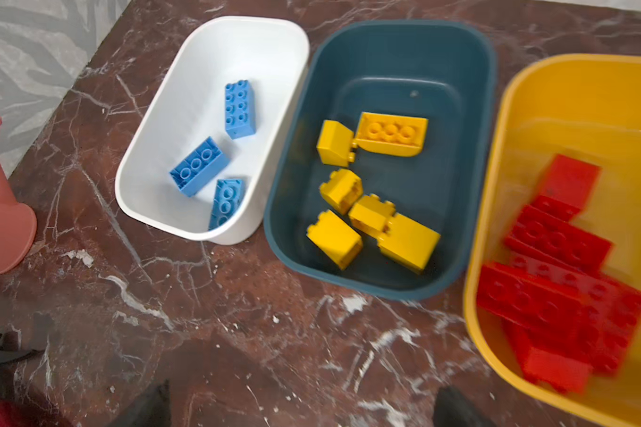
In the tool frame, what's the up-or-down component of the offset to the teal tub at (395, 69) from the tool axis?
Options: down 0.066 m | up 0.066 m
up 0.066 m
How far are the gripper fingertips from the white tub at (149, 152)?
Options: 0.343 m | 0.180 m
0.343 m
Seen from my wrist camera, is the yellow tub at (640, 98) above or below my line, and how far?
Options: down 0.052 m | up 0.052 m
up 0.052 m
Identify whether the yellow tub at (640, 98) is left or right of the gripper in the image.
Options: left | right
right
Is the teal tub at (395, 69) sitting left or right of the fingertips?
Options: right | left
right
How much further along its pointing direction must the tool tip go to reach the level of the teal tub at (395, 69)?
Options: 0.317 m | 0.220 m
0.317 m
